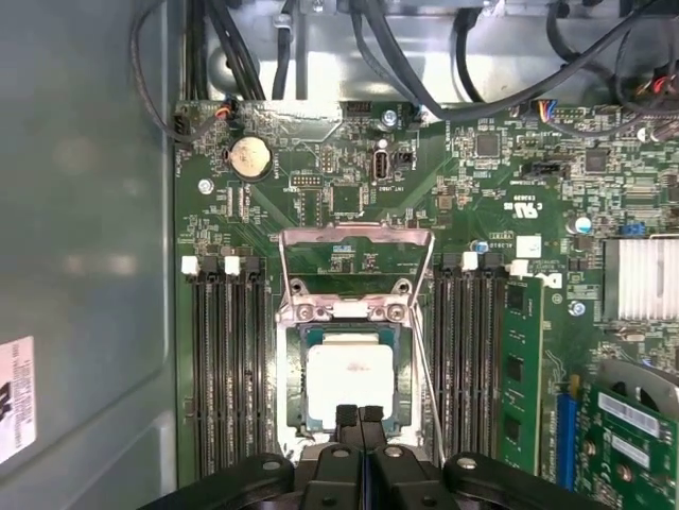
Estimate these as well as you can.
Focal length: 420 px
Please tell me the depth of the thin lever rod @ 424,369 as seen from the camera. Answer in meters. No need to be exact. The camera is 0.22 meters from the thin lever rod @ 424,369.
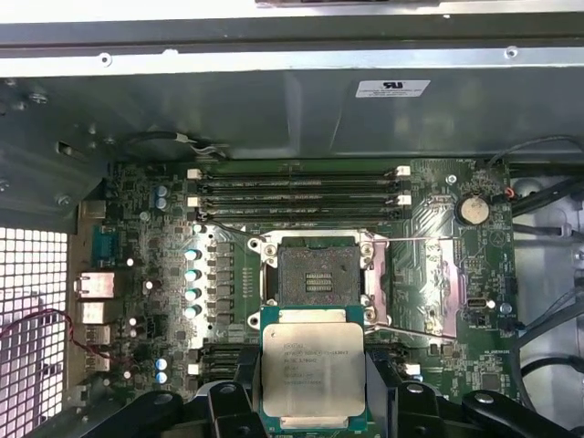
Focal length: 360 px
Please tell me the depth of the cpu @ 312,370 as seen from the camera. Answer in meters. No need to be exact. The camera is 0.15 meters from the cpu @ 312,370.
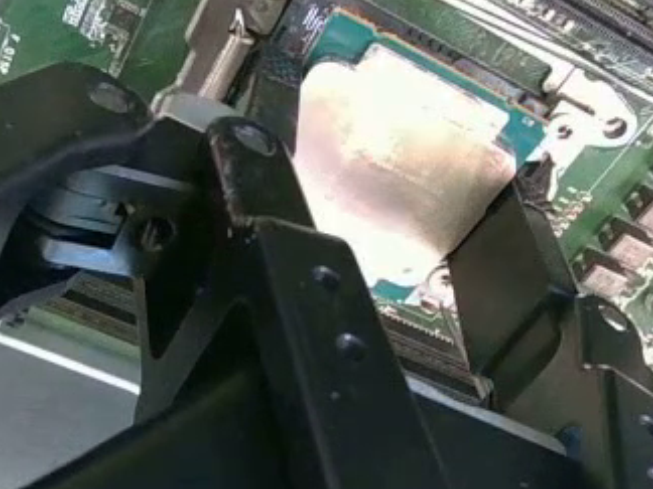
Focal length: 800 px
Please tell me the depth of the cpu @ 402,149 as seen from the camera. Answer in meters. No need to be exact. The camera is 0.14 meters from the cpu @ 402,149.
